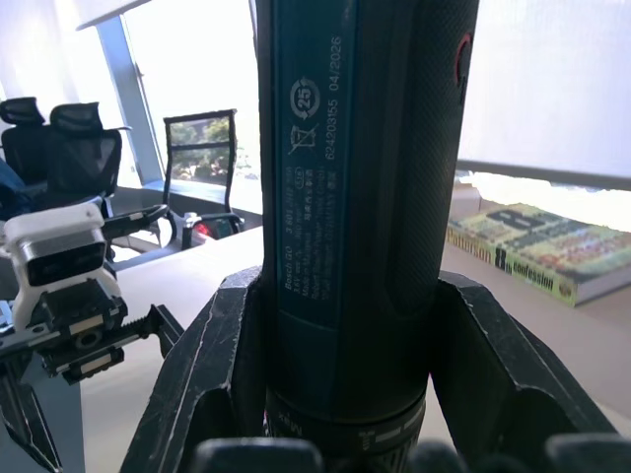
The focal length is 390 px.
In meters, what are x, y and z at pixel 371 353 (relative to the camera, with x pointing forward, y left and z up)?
(0.071, -0.009, -0.022)

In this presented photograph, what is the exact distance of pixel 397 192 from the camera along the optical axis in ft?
0.20

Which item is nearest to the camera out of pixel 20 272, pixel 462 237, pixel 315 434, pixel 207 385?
pixel 207 385

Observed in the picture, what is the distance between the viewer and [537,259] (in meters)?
0.51

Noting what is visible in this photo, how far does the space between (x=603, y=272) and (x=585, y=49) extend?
1.692 feet

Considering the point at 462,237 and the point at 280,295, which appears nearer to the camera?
the point at 280,295

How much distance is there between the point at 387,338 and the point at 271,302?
0.02m

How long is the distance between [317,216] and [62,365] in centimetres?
25.5

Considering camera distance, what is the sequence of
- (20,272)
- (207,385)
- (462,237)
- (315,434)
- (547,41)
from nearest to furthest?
(207,385) → (315,434) → (20,272) → (462,237) → (547,41)

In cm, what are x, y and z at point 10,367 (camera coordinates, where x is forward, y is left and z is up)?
(23.1, 18.8, -8.1)

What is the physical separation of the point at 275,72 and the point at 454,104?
29 mm

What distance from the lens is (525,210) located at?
2.169 feet

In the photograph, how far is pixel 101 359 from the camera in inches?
10.19

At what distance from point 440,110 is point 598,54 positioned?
895mm

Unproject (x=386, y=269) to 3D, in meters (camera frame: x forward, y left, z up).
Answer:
(0.065, -0.011, -0.006)

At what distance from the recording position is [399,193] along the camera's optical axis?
6.2 centimetres

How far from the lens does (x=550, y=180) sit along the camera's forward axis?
82.8 cm

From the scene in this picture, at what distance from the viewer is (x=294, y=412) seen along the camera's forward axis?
8.1 cm

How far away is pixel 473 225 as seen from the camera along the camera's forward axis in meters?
0.63

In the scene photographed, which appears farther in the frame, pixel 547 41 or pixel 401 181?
pixel 547 41

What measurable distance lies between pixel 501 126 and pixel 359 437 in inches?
37.48

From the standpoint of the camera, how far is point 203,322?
67 mm

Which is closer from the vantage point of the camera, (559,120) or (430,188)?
(430,188)
